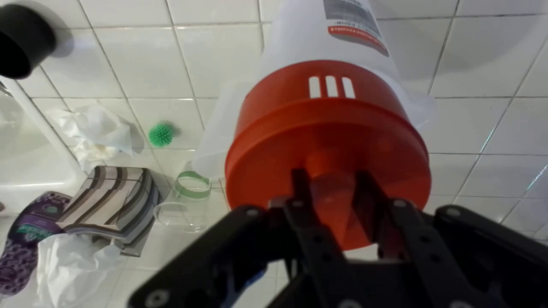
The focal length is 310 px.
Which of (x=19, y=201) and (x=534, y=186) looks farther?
(x=19, y=201)

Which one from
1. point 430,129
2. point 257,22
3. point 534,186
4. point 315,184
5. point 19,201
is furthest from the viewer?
point 19,201

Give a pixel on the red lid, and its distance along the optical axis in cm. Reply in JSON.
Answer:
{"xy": [327, 122], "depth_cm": 14.4}

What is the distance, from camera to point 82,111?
513 millimetres

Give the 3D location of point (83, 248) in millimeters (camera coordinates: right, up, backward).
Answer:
(-325, -160, -534)

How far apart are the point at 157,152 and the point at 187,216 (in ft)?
0.43

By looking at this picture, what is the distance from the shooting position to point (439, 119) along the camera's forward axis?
464mm

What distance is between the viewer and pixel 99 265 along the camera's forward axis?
52.3 centimetres

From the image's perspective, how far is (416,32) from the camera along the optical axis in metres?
0.38

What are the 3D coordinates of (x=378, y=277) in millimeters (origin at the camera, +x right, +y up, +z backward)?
(30, -35, -90)

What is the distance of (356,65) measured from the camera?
0.19m

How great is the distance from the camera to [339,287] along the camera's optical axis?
0.07m

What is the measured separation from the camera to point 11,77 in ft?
1.34

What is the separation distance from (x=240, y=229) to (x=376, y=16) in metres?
0.35

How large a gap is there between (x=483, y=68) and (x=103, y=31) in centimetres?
49.7

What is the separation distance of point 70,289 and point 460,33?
668mm

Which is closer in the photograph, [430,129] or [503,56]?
[503,56]

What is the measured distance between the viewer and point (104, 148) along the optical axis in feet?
1.79
